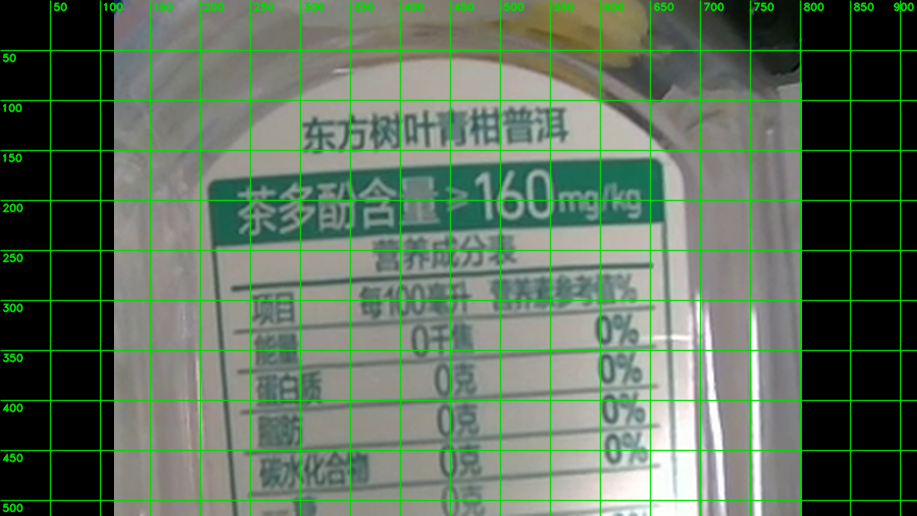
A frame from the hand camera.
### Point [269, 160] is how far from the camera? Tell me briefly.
From the lens, point [269, 160] is about 6.3 centimeters away.

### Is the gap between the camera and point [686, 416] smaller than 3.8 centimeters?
No

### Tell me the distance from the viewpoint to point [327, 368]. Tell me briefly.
The camera depth at point [327, 368] is 6.2 centimeters.

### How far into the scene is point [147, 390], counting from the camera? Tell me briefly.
In camera coordinates, point [147, 390] has a depth of 6.3 centimeters.

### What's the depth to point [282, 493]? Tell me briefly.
Point [282, 493] lies at roughly 6.0 centimeters from the camera.

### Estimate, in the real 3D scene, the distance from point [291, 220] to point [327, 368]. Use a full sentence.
The actual distance between point [291, 220] and point [327, 368] is close to 1.1 centimeters.

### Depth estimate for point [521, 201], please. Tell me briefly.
Point [521, 201] lies at roughly 6.2 centimeters from the camera.

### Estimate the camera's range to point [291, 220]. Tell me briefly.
The range from the camera to point [291, 220] is 6.2 centimeters.

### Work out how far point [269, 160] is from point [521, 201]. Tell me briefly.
From point [269, 160] to point [521, 201] it is 1.9 centimeters.

